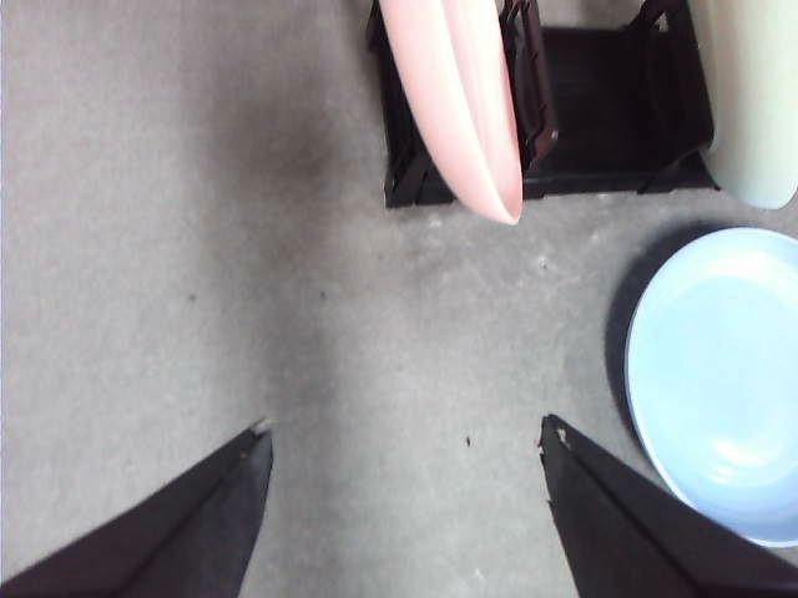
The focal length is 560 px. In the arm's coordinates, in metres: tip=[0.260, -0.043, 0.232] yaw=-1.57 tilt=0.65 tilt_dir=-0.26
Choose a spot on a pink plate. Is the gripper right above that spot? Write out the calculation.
Pink plate: pixel (463, 101)
Going straight down, the gripper lands at: (339, 449)
Error right in the image ≈ 0.031 m
Error up in the image ≈ 0.123 m
Image right, in the arm's axes = (cos(yaw), sin(yaw)) = (cos(-1.57), sin(-1.57)) = (0.001, -1.000)
Image up, in the arm's axes = (-sin(yaw), cos(yaw)) = (1.000, 0.001)
Move = error right × image right + error up × image up = 0.031 × (0.001, -1.000) + 0.123 × (1.000, 0.001) = (0.123, -0.031) m
New position = tip + move = (0.260, -0.043) + (0.123, -0.031) = (0.383, -0.074) m
Length of the move = √(0.123² + (-0.031)²) = 0.127 m
Lined up (within 0.02 m)? 0.127 ≥ 0.02, so no
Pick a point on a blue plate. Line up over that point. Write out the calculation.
Blue plate: pixel (725, 388)
Going straight down, the gripper lands at: (339, 449)
Error right in the image ≈ 0.257 m
Error up in the image ≈ 0.040 m
Image right, in the arm's axes = (cos(yaw), sin(yaw)) = (cos(-1.57), sin(-1.57)) = (0.001, -1.000)
Image up, in the arm's axes = (-sin(yaw), cos(yaw)) = (1.000, 0.001)
Move = error right × image right + error up × image up = 0.257 × (0.001, -1.000) + 0.040 × (1.000, 0.001) = (0.040, -0.257) m
New position = tip + move = (0.260, -0.043) + (0.040, -0.257) = (0.300, -0.300) m
Length of the move = √(0.040² + (-0.257)²) = 0.260 m
Lined up before moving (within 0.02 m)? 0.260 ≥ 0.02, so no
